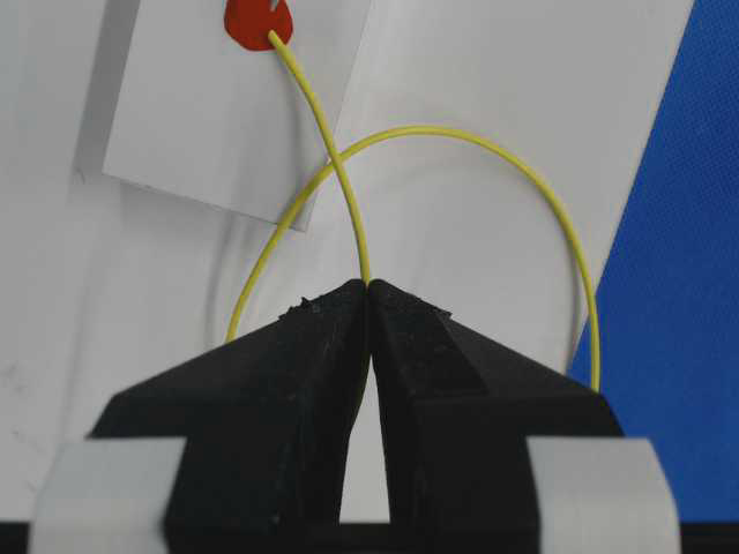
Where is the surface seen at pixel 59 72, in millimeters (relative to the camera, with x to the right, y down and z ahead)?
(-78, -52, 191)

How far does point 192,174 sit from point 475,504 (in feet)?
0.456

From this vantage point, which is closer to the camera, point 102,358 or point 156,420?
point 156,420

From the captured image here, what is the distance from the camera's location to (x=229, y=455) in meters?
0.069

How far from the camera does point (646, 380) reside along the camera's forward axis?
0.235 m

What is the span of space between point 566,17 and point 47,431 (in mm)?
186

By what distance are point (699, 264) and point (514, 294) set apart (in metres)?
0.063

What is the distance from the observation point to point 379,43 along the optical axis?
197 mm

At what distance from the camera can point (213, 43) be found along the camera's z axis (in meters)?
0.180

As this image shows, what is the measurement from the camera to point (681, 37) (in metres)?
0.203

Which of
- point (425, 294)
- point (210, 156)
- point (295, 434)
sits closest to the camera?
point (295, 434)

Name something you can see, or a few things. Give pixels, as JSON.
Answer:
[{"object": "yellow solder", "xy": [336, 151]}]

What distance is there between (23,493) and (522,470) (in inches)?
7.49

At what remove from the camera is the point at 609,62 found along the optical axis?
20.2cm

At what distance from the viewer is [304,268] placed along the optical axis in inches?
8.18

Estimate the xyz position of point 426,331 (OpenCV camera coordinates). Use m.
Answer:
(0.011, 0.009, 0.113)

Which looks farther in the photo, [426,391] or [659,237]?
[659,237]

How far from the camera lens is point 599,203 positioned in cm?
21.0
